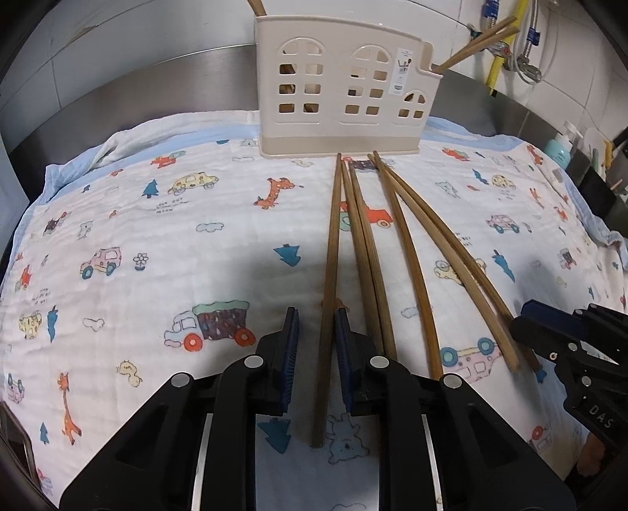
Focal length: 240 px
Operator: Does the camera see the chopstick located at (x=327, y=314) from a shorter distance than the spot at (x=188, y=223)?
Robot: yep
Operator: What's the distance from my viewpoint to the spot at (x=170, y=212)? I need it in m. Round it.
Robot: around 0.17 m
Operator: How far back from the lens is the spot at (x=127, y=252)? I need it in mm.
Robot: around 143 mm
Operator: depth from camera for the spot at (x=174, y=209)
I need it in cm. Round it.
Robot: around 17 cm
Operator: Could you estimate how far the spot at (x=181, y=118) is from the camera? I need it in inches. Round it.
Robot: around 9 in
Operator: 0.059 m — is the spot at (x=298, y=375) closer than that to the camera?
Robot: nope
